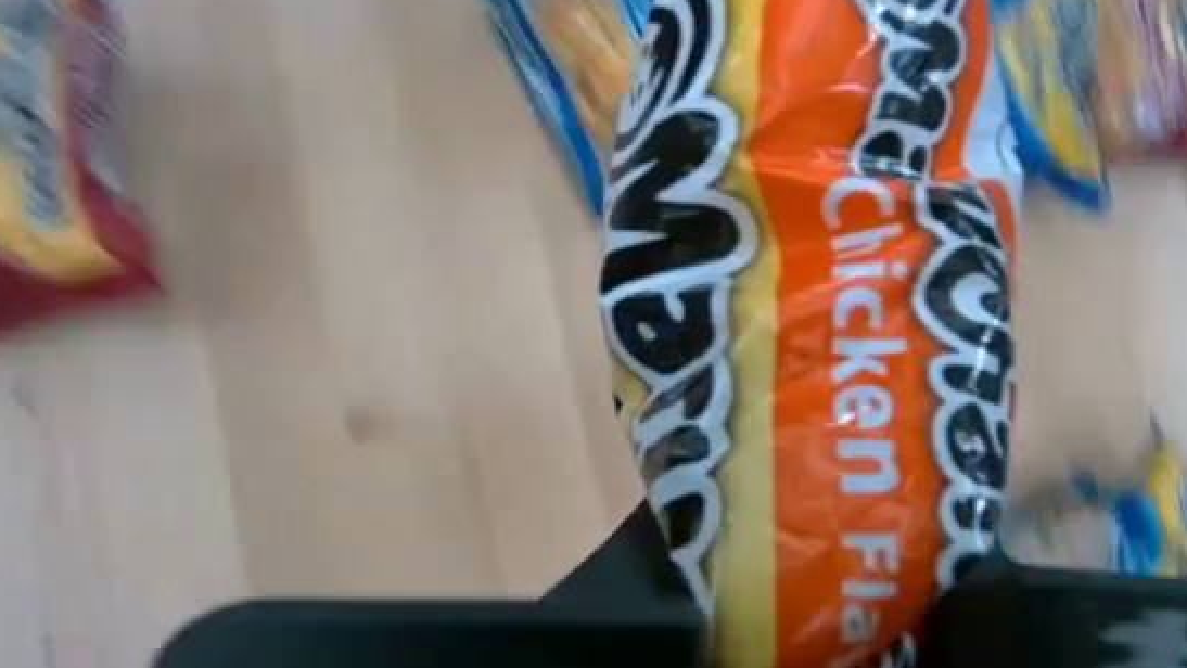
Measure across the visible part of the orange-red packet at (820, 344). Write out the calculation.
Actual size ~ 3.9 cm
Edge pixels: (608, 344), (1012, 344)
Size in pixels = 1012 - 608 = 404 px
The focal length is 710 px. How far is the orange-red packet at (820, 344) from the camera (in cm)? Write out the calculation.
Distance = focal length * actual size / size in pixels = 710 * 3.9 / 404 = 6.9 cm
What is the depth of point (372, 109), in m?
0.31
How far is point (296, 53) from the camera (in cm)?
30.7
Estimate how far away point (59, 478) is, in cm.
26.9
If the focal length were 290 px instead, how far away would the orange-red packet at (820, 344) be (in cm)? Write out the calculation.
Distance = focal length * actual size / size in pixels = 290 * 3.9 / 404 = 2.8 cm
